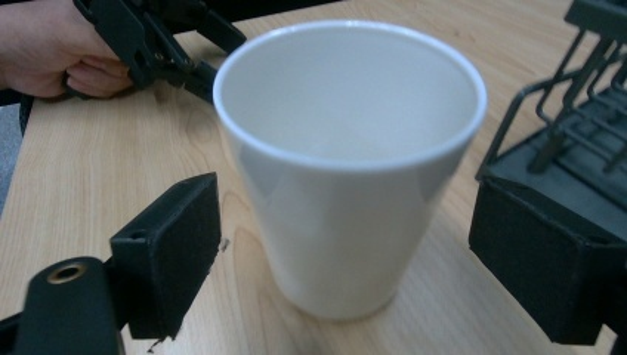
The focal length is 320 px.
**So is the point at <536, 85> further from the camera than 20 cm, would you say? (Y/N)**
N

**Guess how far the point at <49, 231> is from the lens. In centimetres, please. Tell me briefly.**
The camera is separated from the point at <49, 231> by 18.1 cm.

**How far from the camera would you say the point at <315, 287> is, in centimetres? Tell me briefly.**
The distance between the lens and the point at <315, 287> is 12.2 cm.

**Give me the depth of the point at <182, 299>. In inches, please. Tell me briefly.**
The point at <182, 299> appears at a camera distance of 2.8 in.

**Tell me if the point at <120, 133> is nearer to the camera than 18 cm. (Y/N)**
N

